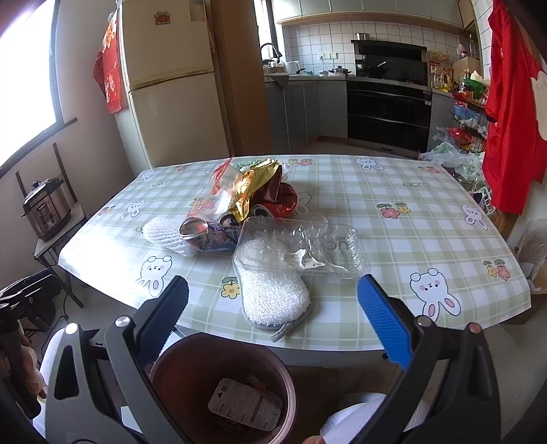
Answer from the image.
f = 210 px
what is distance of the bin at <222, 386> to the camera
0.374 m

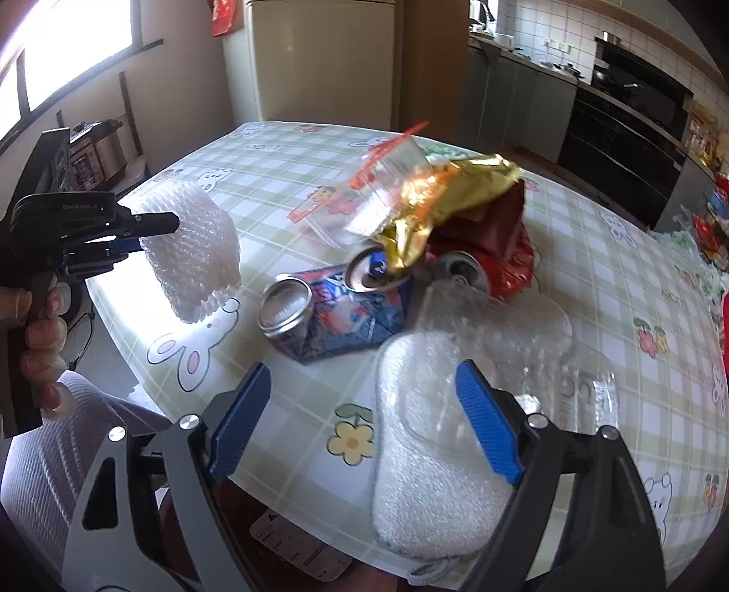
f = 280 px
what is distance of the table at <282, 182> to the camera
0.369 m

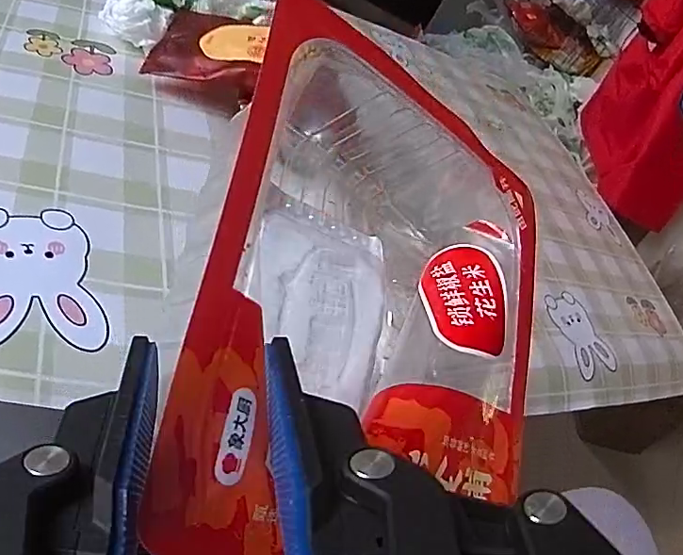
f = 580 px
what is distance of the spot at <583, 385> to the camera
0.466 m

